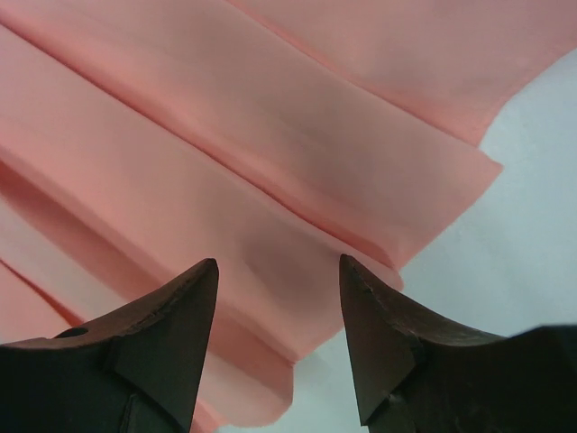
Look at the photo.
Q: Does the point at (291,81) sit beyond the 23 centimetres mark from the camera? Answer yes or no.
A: No
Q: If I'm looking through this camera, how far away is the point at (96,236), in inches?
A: About 6.9 inches.
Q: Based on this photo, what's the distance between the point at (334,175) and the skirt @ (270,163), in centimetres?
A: Roughly 2.8 centimetres.
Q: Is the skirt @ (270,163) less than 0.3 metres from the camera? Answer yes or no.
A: Yes
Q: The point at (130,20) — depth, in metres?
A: Roughly 0.143 metres from the viewpoint.
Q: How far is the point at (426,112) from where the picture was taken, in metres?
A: About 0.148 metres.
